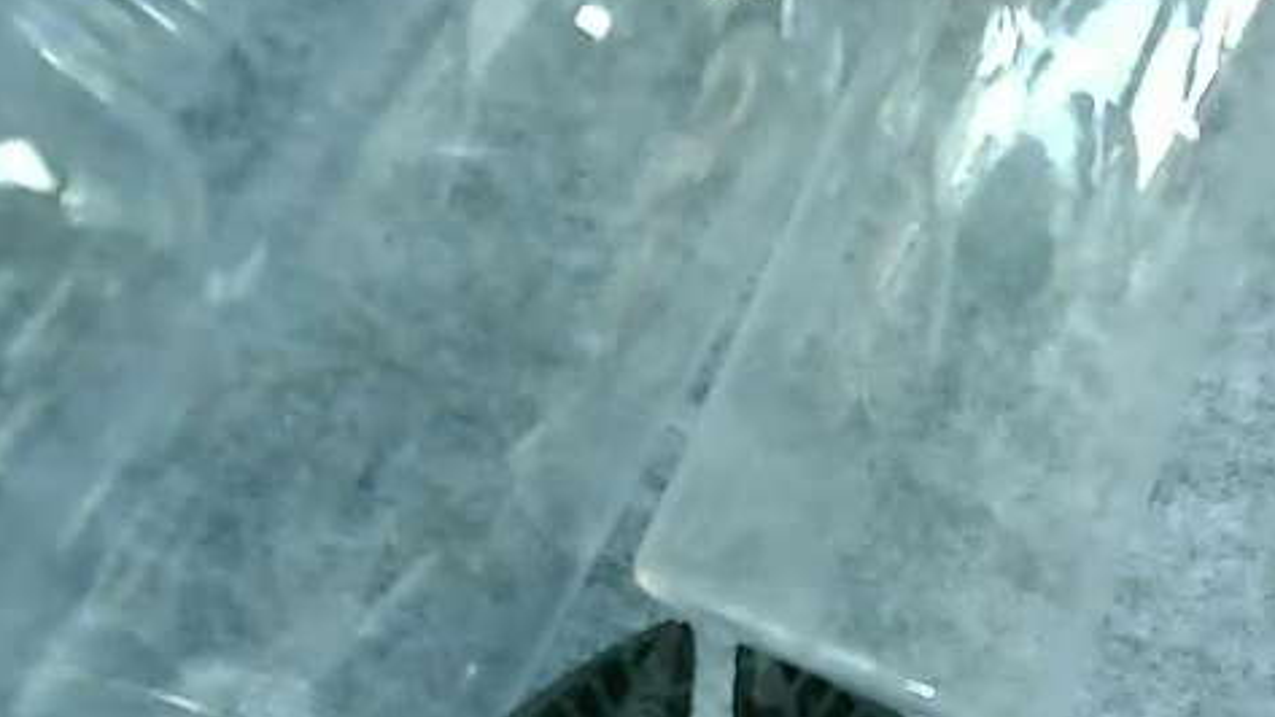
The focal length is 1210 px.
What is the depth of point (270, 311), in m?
0.125
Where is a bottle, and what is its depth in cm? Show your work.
Location: (909, 491)
Opposite edges: (829, 136), (1225, 306)
Size in the image = √((1225 - 829)² + (306 - 136)²) = 431 px
True size ≈ 5.1 cm
Distance from the camera = focal length × true size / size in the image = 1210 × 5.1 / 431 = 14.3 cm
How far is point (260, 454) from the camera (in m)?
0.124
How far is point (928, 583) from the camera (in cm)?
13.5
